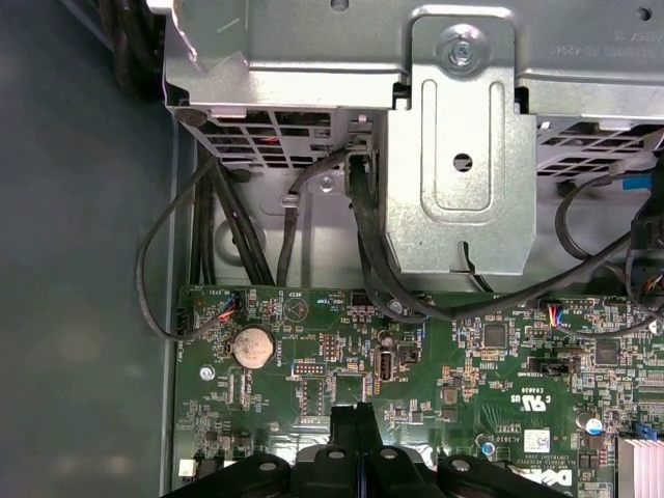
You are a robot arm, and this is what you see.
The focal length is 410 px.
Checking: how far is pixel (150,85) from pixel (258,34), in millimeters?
Roughly 53 millimeters in a straight line.
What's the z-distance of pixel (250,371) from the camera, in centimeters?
Close to 20.9 centimeters.
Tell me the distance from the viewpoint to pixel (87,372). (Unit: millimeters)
Around 137 millimeters.
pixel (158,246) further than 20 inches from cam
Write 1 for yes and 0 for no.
0
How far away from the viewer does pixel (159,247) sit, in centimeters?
19.2 centimeters or so.
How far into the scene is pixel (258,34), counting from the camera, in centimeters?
It's 13.2 centimeters away.
